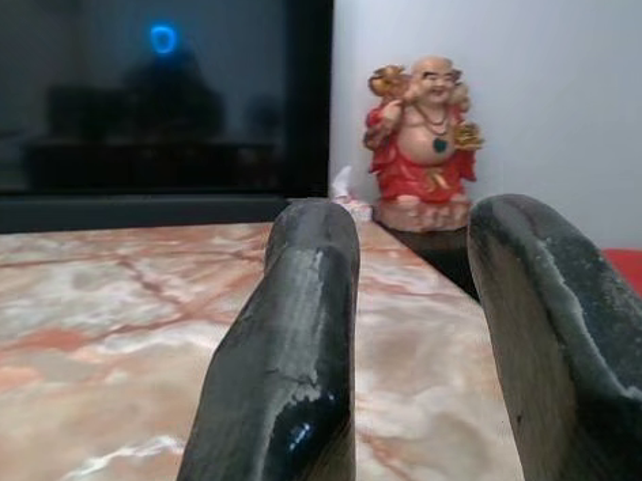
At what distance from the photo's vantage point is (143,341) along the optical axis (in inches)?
19.29

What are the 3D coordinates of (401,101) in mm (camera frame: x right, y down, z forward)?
(224, -390, 1493)

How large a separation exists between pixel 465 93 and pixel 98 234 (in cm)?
115.5

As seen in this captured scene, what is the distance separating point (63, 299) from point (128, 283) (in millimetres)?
72

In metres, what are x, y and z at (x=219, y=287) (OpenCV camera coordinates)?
(-0.115, 0.052, 0.617)

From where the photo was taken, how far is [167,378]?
1.419ft

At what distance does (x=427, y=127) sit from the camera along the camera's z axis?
1502 millimetres

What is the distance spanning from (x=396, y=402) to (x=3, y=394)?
0.293 metres

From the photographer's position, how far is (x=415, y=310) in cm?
57.0

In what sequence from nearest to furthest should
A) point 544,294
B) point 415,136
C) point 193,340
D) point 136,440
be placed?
1. point 544,294
2. point 136,440
3. point 193,340
4. point 415,136

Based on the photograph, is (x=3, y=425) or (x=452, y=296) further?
(x=452, y=296)

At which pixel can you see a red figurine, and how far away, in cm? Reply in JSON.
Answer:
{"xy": [422, 143], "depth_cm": 149.8}

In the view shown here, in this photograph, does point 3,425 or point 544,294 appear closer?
point 544,294

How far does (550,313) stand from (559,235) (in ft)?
0.051

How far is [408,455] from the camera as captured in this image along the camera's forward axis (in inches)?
13.78

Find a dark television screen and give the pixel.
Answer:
(98, 76)

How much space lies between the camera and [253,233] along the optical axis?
852mm

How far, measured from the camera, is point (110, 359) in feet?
1.507

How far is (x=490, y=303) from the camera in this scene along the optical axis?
9.3cm
